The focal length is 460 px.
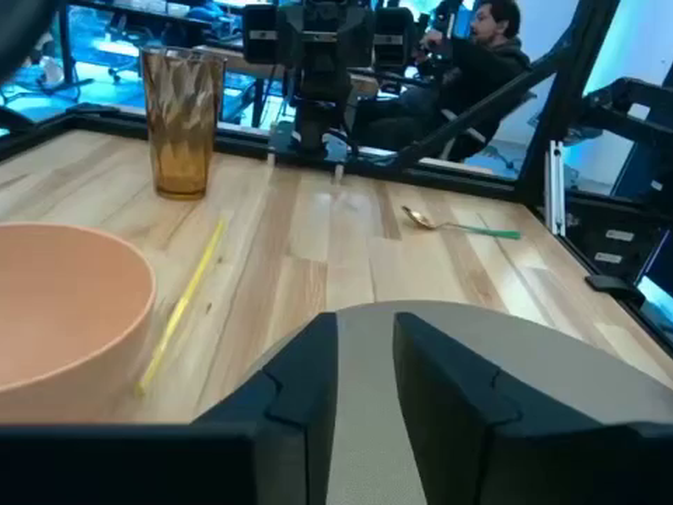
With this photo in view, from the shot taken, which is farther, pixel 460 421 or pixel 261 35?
pixel 261 35

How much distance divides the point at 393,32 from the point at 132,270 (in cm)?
42.6

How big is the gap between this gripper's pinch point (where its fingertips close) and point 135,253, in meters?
0.21

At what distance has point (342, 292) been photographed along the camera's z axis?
0.43 meters

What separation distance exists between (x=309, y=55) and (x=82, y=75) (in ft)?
14.65

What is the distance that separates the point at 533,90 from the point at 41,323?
0.72 m

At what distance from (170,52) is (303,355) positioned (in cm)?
51.8

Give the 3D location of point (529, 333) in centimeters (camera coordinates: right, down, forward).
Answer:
(17.8, 7.5, 42.1)

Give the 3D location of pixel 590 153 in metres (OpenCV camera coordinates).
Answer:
(2.160, -0.839, 3.884)

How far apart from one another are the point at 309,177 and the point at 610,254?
53.6 centimetres

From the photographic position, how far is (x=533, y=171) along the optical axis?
740 millimetres

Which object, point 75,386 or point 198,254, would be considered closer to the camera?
point 75,386

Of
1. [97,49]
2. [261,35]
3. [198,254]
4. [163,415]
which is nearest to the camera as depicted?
[163,415]

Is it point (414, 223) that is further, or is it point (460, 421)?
point (414, 223)

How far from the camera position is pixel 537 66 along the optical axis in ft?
2.23

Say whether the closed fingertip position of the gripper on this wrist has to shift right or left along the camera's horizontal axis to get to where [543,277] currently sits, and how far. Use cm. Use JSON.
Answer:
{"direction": "right", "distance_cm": 23.3}

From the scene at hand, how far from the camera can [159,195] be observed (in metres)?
0.54

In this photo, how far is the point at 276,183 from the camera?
653mm

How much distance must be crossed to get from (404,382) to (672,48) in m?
3.80

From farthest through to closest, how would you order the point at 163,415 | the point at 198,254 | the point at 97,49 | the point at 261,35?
the point at 97,49 > the point at 261,35 > the point at 198,254 > the point at 163,415

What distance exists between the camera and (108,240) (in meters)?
0.28

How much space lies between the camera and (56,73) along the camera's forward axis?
3.99 meters

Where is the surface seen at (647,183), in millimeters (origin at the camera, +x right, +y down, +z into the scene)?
(575, -128, 846)

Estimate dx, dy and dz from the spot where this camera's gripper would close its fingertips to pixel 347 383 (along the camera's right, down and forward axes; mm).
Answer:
(-1, 73, 212)

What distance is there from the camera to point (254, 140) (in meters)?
0.77

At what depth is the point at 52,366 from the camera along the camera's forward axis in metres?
0.28

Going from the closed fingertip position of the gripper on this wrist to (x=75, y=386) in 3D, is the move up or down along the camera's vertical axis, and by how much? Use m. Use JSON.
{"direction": "down", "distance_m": 0.040}
